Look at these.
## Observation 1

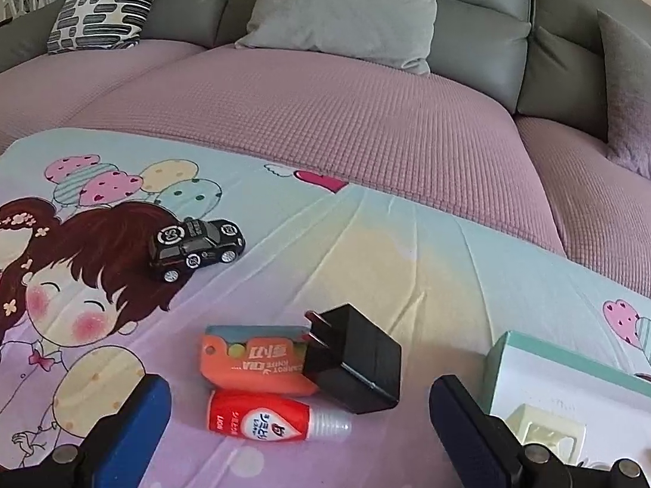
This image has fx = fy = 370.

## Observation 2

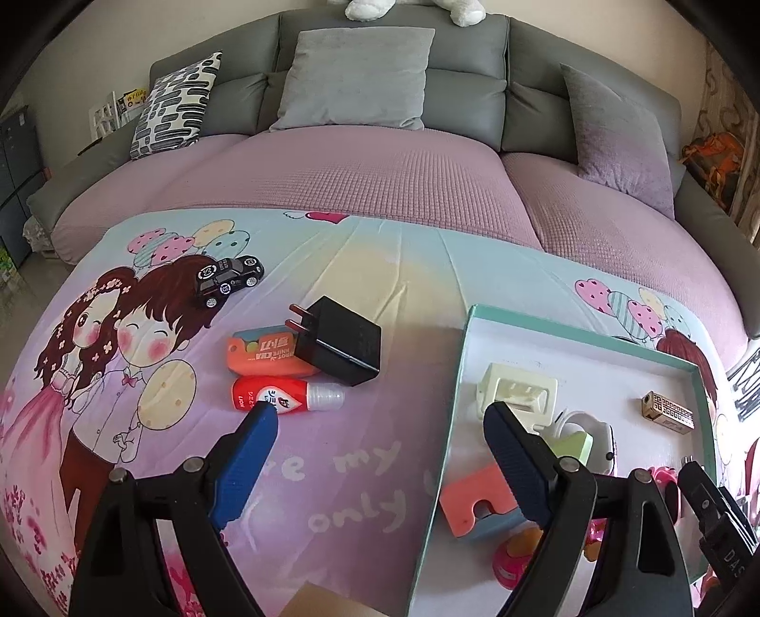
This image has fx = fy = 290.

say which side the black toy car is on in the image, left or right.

left

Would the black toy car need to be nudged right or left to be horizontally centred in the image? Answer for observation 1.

right

